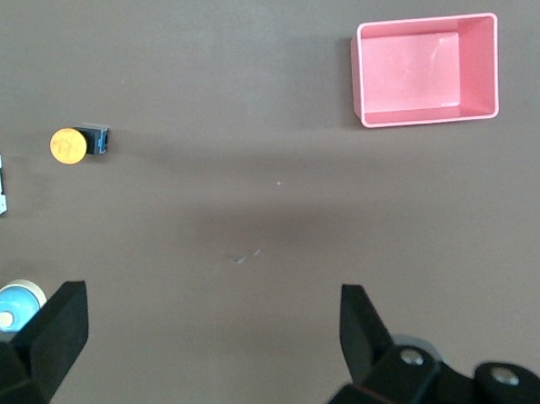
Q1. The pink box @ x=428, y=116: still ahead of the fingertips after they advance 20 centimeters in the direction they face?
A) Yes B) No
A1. A

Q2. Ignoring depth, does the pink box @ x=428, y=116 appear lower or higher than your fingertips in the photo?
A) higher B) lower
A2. A

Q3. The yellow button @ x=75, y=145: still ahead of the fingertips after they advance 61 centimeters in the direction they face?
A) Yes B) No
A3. B

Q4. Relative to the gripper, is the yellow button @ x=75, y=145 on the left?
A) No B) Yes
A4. B

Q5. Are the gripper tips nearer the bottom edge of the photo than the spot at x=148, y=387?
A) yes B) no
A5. B

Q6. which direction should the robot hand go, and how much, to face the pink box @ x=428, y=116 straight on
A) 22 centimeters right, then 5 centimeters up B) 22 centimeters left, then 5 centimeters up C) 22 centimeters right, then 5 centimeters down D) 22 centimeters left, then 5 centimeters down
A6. A

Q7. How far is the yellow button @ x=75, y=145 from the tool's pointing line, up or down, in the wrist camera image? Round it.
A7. 2 centimeters up

